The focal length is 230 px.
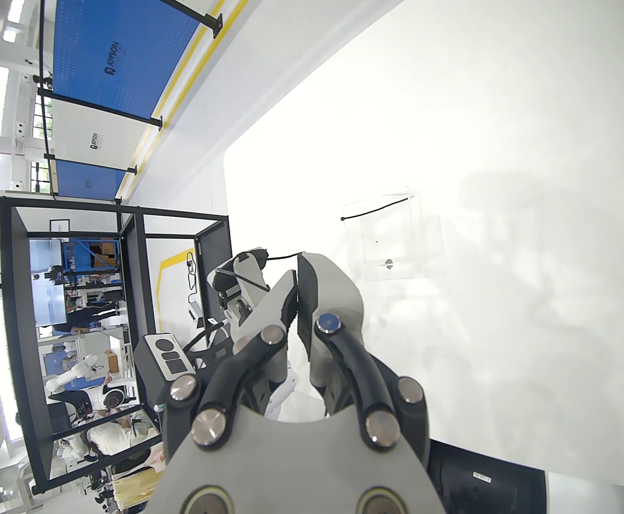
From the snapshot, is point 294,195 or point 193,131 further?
point 193,131

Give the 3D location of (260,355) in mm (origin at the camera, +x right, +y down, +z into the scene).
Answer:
(-15, 35, 77)

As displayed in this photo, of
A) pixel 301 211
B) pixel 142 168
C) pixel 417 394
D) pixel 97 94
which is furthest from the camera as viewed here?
pixel 142 168

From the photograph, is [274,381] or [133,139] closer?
[274,381]

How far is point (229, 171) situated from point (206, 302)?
83.8cm

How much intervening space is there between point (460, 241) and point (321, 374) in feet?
0.881

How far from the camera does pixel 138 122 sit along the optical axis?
9.170ft

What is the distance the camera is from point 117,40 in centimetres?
174.9

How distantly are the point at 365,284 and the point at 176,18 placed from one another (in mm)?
2667

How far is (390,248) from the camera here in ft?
1.095

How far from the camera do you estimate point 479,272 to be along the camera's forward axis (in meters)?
0.261

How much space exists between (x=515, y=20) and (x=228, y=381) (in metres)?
0.430

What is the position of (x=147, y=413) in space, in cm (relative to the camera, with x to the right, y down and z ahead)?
(-60.0, 62.9, 85.1)

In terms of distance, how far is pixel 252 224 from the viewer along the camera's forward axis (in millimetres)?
557

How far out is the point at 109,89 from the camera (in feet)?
7.055

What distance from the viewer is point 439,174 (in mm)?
289

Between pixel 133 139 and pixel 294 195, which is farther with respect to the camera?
pixel 133 139

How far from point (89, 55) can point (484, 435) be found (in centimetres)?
317.9

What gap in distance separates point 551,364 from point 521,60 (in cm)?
32.7

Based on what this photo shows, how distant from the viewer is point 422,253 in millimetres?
304

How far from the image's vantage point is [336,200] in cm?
39.4

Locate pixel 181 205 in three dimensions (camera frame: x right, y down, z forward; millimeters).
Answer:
(-1328, -469, 2475)

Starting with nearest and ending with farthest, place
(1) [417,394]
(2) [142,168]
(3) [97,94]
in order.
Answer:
1. (1) [417,394]
2. (3) [97,94]
3. (2) [142,168]
